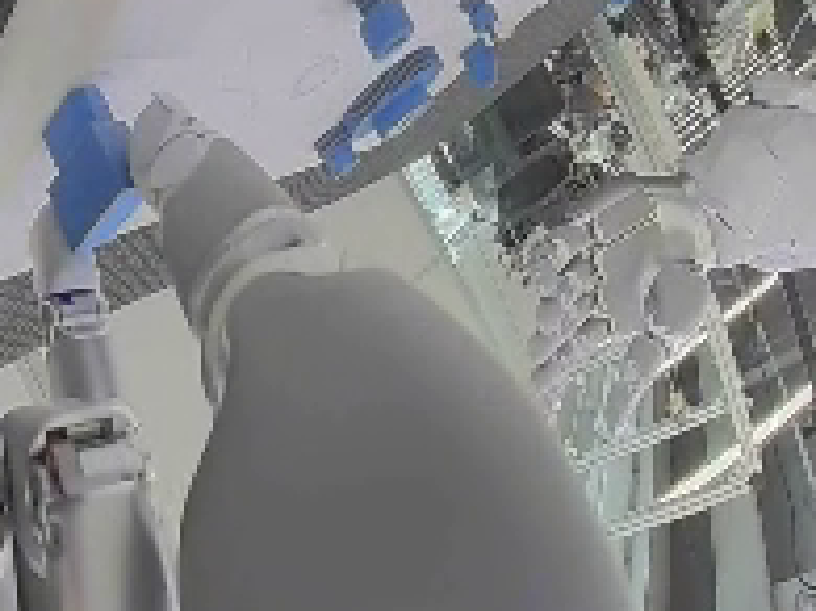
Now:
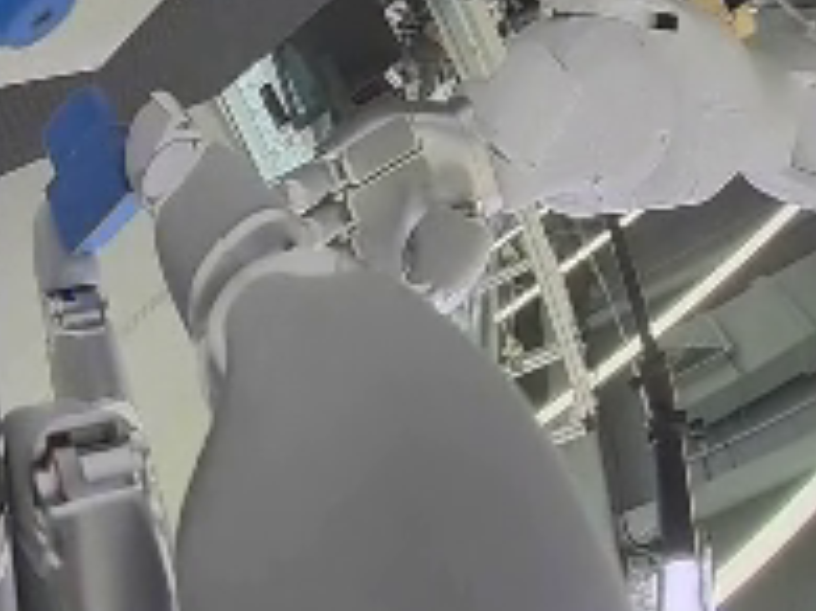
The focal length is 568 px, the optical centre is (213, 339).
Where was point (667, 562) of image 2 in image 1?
out of view
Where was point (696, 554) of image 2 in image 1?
out of view
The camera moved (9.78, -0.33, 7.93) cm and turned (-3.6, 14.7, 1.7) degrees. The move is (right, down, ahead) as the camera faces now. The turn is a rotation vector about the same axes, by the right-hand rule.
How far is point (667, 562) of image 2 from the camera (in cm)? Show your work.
In image 1: out of view, so can't triangulate
Depth ≈ 54.0 cm
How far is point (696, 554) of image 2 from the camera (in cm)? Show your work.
In image 1: out of view, so can't triangulate
Depth ≈ 51.6 cm
